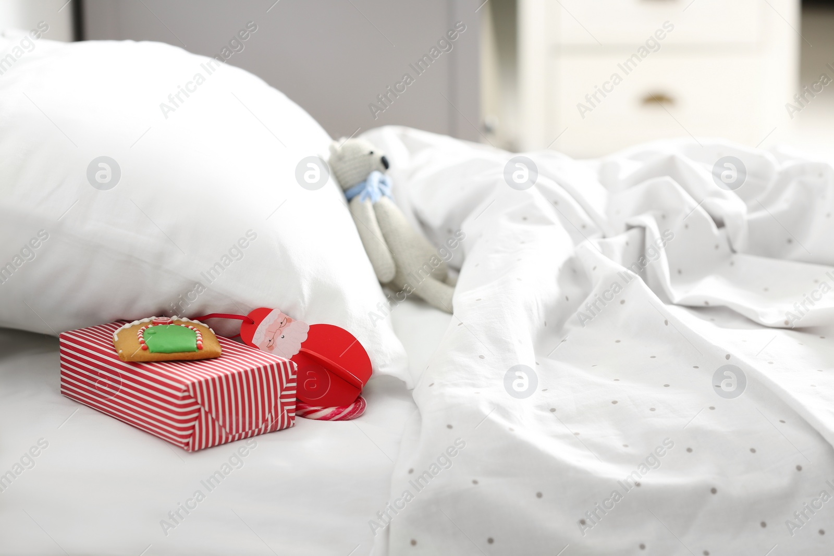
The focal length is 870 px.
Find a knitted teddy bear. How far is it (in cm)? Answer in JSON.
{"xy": [388, 226], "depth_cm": 102.0}
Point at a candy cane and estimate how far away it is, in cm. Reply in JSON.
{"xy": [331, 411], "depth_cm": 74.4}
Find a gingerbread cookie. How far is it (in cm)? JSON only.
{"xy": [165, 340], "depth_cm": 70.3}
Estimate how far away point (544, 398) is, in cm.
73.4
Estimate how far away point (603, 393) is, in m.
0.73
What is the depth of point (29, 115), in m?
0.74
